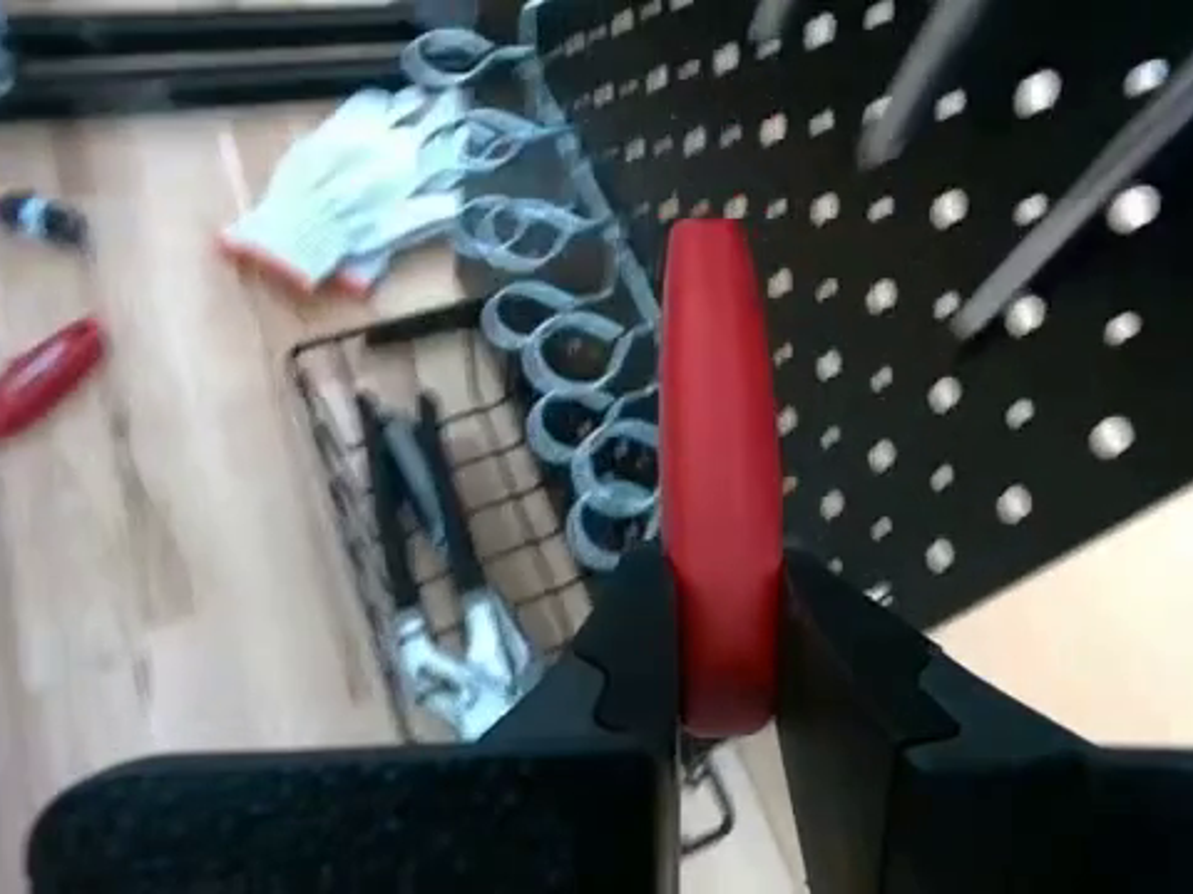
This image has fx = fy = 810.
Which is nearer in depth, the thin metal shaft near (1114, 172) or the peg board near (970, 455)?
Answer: The closer one is the thin metal shaft.
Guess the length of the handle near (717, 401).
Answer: around 0.072 m
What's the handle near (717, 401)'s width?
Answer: The handle near (717, 401): about 0.015 m.
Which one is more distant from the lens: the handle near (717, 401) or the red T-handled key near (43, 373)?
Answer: The red T-handled key lies farther out.
